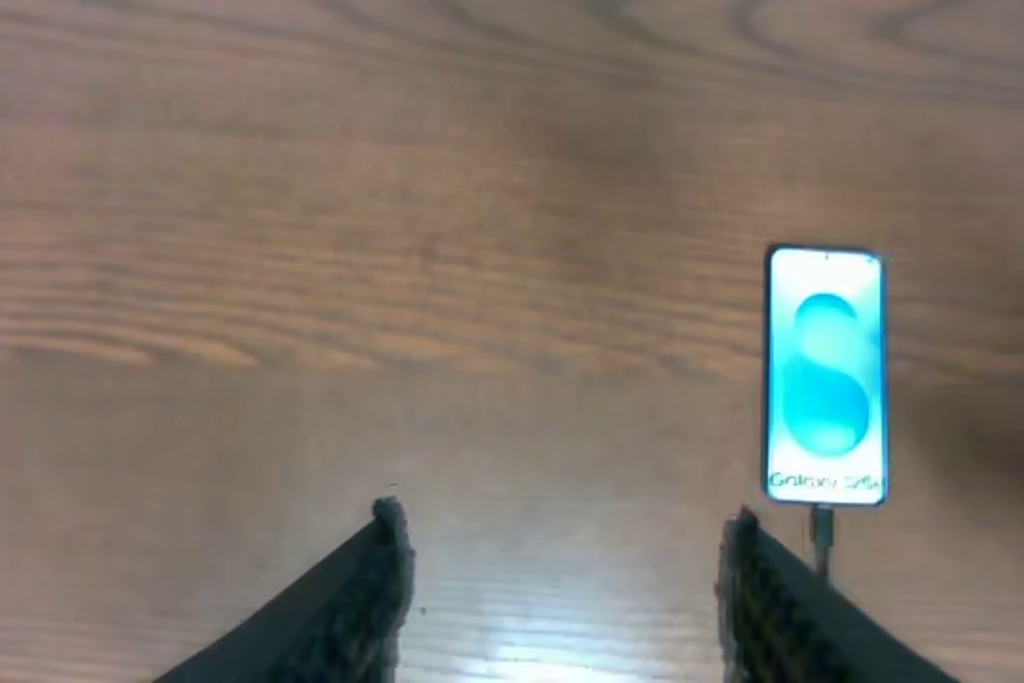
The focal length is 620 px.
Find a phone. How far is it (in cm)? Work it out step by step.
Location: (823, 281)
Edge pixels: (824, 247), (824, 503)
Size in the image = 503 - 247 = 256 px
True size ≈ 15.8 cm
Distance from the camera = focal length × true size / size in the image = 620 × 15.8 / 256 = 38.3 cm
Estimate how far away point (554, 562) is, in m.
0.359
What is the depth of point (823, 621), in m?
0.066
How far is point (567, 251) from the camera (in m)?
0.385
